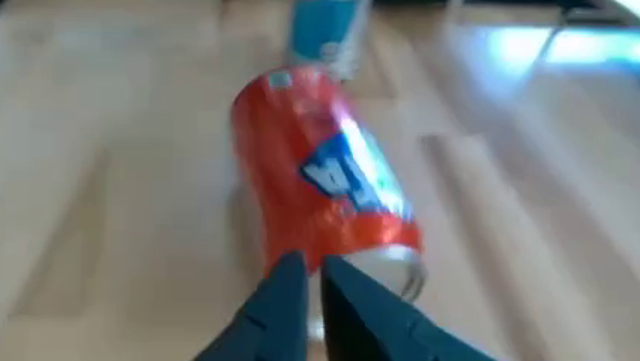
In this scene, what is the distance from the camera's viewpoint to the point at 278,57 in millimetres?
379

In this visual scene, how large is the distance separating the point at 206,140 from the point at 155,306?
11.8cm

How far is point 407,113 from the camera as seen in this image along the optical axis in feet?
1.126

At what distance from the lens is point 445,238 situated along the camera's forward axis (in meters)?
0.260

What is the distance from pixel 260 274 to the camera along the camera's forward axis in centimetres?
22.6

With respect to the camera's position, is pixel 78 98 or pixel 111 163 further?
pixel 78 98

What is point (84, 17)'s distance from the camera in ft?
1.295

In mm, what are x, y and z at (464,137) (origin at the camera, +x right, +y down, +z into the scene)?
(94, -28, 330)

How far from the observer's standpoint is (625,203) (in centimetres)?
30.0

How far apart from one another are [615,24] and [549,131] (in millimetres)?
239

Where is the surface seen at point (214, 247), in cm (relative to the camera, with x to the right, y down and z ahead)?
(-5.2, 3.3, 23.4)

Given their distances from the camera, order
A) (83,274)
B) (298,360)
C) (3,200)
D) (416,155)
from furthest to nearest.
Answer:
(416,155) → (3,200) → (83,274) → (298,360)

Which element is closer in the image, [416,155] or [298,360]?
[298,360]

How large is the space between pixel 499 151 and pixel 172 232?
21.2cm

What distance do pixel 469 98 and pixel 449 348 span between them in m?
0.326

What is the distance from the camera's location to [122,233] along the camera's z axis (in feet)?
0.763

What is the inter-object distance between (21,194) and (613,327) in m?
0.296

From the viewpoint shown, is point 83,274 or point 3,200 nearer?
point 83,274

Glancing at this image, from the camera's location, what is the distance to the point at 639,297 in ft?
0.813

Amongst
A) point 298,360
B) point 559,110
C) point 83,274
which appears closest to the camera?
point 298,360

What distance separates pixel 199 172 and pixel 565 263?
0.199 metres

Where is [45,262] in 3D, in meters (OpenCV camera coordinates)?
(-0.127, 0.038, 0.214)

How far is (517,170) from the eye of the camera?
310mm
